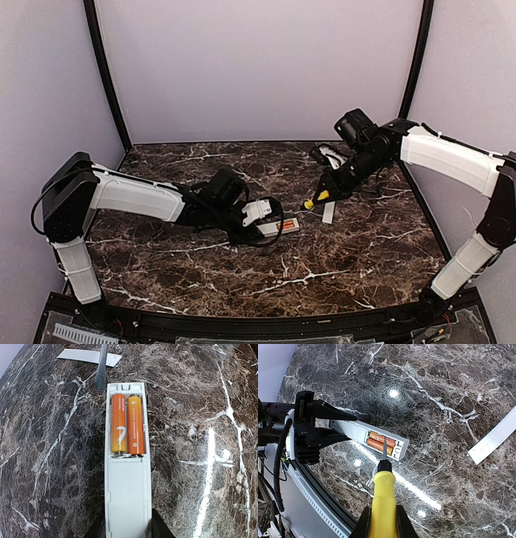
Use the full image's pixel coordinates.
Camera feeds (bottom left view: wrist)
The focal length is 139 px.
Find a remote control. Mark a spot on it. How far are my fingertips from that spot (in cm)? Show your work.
Where the fingertips would meet: at (129, 515), depth ≈ 9.2 cm
Remote control: at (129, 501), depth ≈ 7.9 cm
Forward = object depth - fingertip depth = 7.9 - 9.2 = -1.3 cm
Right of the fingertips ≈ 0.0 cm
Down from the fingertips ≈ -1.7 cm
Straight-line distance = sqrt(forward^2 + right^2 + down^2) = sqrt((-1.3)^2 + 0.0^2 + (-1.7)^2) = 2.1 cm
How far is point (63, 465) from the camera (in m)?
0.165
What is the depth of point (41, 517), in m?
0.149
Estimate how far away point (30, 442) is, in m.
0.186
